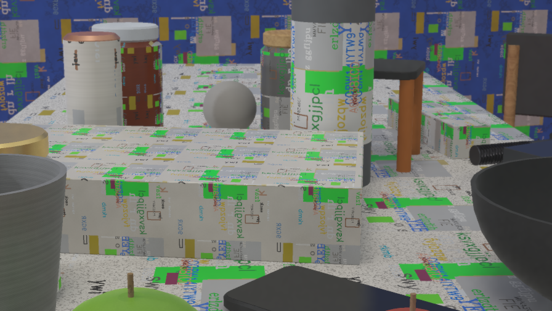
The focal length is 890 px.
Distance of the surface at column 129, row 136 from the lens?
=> 75.7 cm
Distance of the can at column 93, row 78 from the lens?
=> 81.7 cm
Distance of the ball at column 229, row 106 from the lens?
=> 100.6 cm
